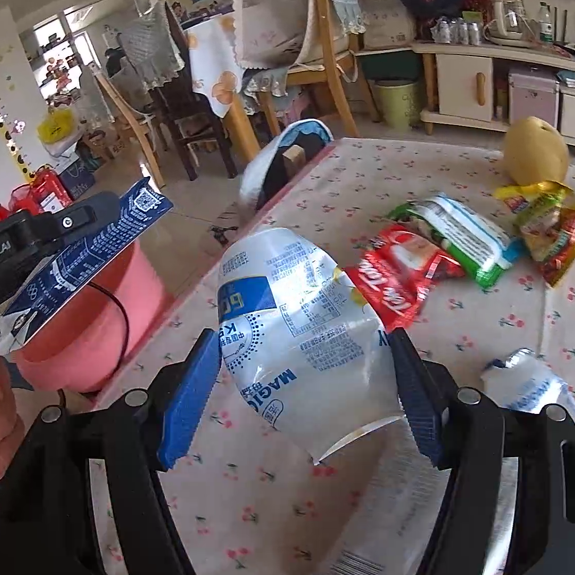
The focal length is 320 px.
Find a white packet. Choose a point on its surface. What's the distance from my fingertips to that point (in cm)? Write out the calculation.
Where the fingertips would meet: pixel (309, 341), depth ~ 12.9 cm
White packet: pixel (306, 353), depth ~ 10.8 cm
Forward = object depth - fingertip depth = 10.8 - 12.9 = -2.1 cm
Right of the fingertips ~ -0.2 cm
Down from the fingertips ~ -0.2 cm
Total distance = sqrt(forward**2 + right**2 + down**2) = sqrt((-2.1)**2 + (-0.2)**2 + (-0.2)**2) = 2.1 cm
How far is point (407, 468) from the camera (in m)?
0.128
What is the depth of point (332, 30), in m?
1.043
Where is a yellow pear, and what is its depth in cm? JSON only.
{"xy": [535, 151], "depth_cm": 24.2}
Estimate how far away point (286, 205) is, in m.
0.368
